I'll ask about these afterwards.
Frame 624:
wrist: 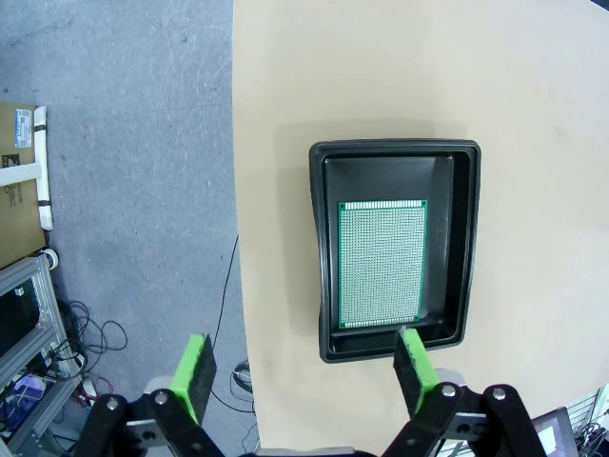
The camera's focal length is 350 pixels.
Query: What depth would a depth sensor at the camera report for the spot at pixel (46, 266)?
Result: about 1.158 m
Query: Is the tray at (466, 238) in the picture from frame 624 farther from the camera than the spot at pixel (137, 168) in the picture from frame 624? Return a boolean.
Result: false
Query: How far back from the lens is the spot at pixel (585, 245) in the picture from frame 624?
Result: about 0.329 m
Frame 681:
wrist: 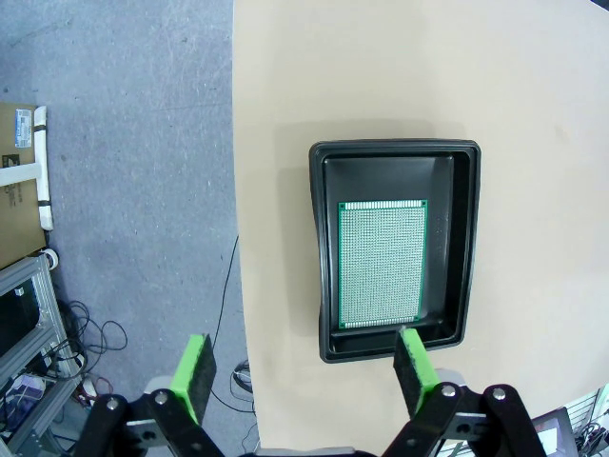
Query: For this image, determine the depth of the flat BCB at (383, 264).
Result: about 0.293 m
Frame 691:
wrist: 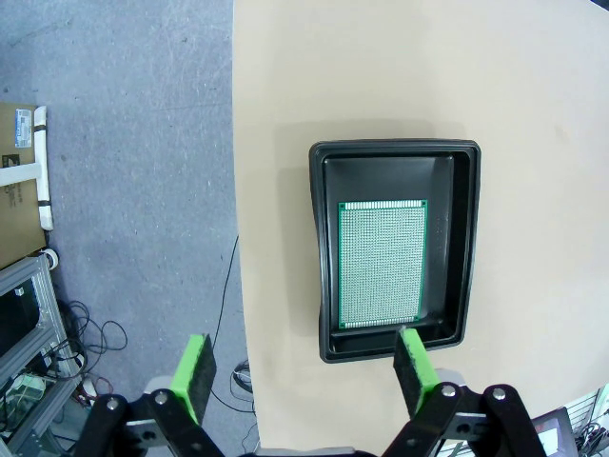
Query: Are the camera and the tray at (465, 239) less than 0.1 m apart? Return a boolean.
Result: false
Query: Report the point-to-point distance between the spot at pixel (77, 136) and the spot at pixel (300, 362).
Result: about 1.251 m
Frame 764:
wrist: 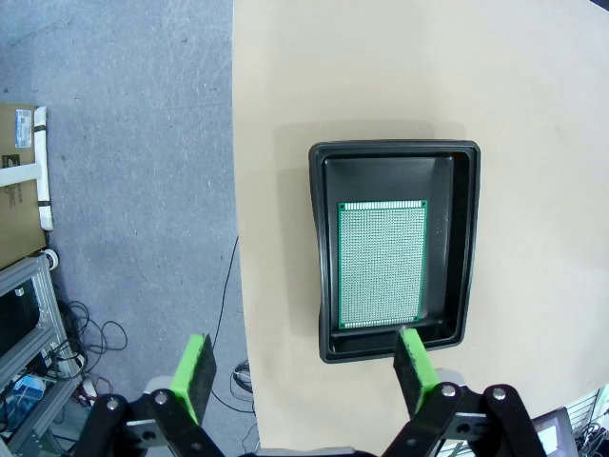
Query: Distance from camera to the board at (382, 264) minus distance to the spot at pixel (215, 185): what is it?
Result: about -0.889 m
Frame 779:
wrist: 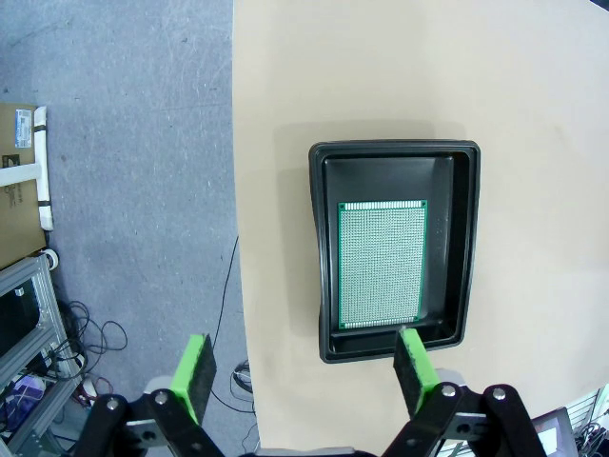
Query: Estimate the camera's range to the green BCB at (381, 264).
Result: about 0.293 m
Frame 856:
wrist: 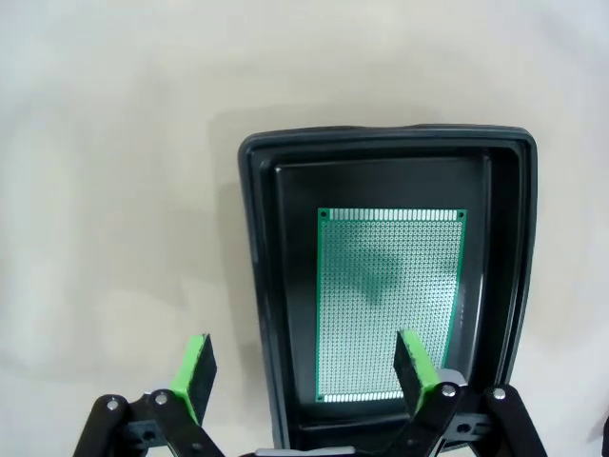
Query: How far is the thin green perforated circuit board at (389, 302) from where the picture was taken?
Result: about 0.175 m
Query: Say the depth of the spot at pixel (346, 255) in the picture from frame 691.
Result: about 0.288 m
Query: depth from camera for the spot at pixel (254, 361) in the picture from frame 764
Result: about 0.307 m
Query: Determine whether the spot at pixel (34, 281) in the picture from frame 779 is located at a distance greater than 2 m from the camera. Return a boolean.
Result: false
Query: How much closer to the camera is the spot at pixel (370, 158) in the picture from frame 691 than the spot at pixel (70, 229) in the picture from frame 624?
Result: 0.909 m
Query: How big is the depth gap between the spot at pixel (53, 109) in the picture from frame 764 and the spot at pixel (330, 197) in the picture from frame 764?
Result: about 0.774 m
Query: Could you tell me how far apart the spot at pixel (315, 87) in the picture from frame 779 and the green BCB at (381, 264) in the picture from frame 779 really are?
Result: about 0.158 m
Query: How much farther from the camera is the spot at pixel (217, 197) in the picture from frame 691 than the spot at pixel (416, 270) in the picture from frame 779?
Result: 0.896 m
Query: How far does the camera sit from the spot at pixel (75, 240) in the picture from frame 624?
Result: about 1.189 m
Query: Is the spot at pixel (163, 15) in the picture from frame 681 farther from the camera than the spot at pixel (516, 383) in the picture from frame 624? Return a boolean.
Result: true
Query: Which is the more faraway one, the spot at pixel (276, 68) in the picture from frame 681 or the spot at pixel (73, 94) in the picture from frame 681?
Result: the spot at pixel (73, 94) in the picture from frame 681
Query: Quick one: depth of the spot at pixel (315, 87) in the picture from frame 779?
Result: about 0.255 m
